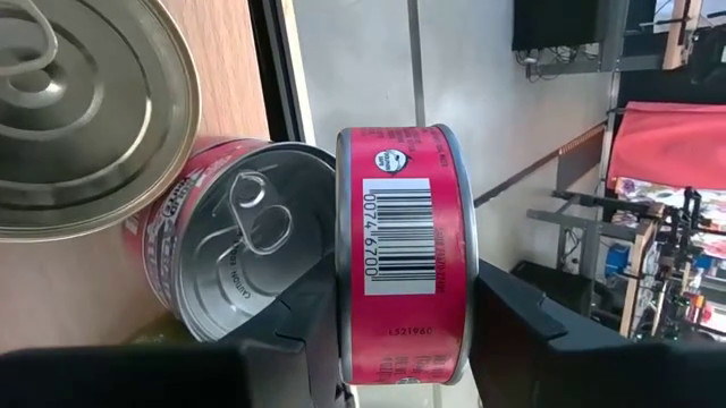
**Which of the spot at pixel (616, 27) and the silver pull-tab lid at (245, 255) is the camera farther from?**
The spot at pixel (616, 27) sits farther back.

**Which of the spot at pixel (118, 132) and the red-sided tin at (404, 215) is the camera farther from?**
The spot at pixel (118, 132) sits farther back.

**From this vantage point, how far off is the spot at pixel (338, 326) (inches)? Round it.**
Depth: 3 inches.

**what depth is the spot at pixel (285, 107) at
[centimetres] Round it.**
Somewhere near 34 centimetres.

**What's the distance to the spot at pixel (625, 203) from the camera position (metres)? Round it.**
3.13 metres from the camera.

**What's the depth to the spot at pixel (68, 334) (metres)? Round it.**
0.15 metres.

